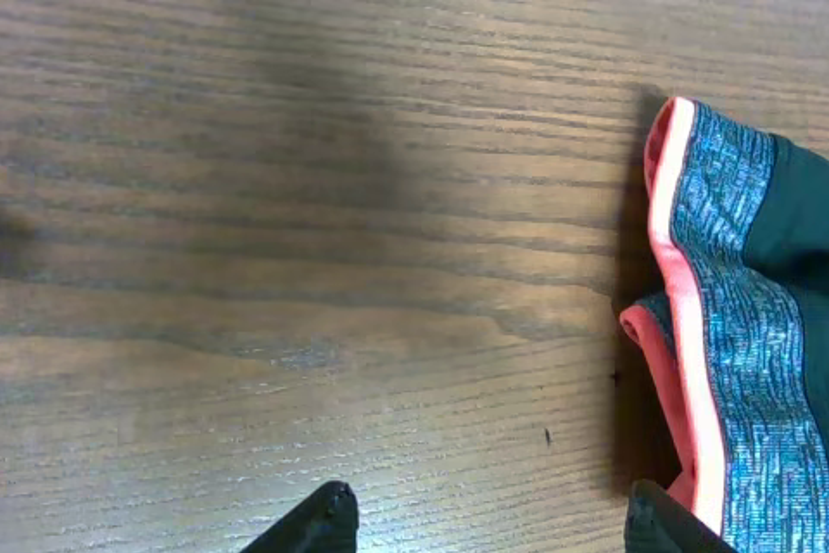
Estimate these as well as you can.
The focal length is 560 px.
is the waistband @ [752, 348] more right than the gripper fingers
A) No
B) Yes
B)
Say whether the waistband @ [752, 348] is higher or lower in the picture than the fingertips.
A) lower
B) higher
B)
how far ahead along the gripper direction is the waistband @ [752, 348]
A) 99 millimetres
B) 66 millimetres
A)
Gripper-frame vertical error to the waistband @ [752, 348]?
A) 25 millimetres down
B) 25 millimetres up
A)
